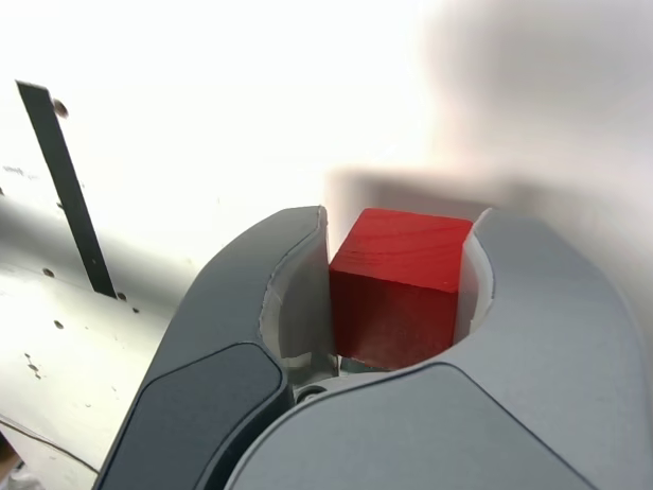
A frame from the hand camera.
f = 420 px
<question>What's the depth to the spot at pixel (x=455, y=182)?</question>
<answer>17.0 centimeters</answer>
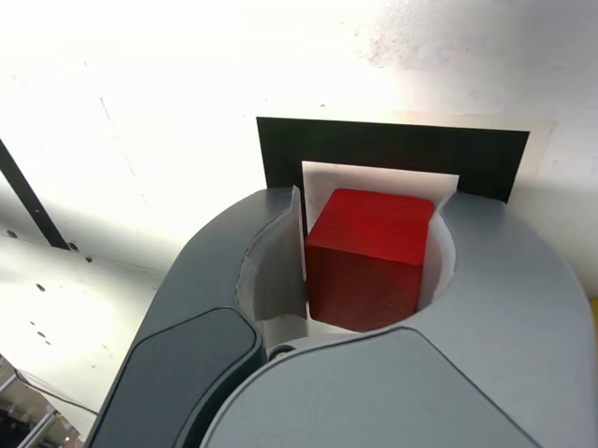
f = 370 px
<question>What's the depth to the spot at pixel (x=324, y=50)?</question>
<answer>12.2 centimeters</answer>
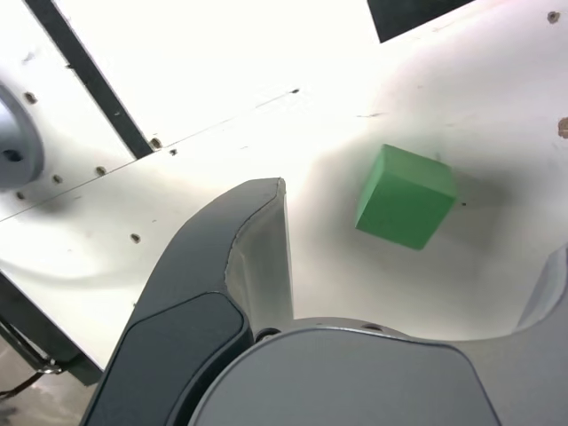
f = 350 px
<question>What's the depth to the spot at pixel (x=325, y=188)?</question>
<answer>23.4 centimeters</answer>
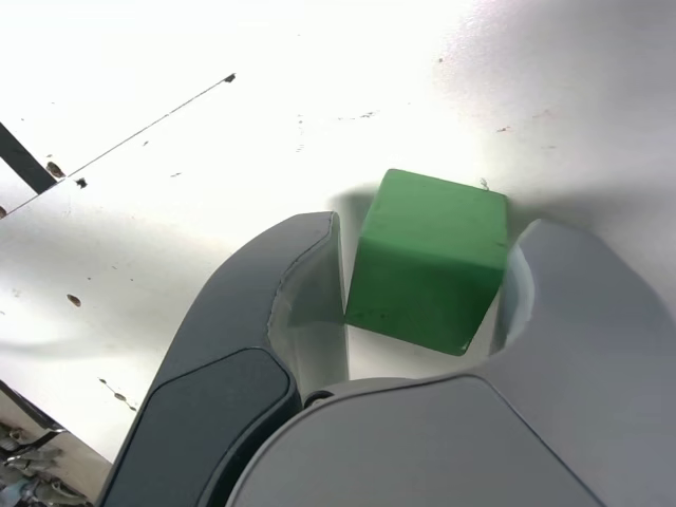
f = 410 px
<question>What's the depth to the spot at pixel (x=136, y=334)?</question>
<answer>26.3 centimeters</answer>
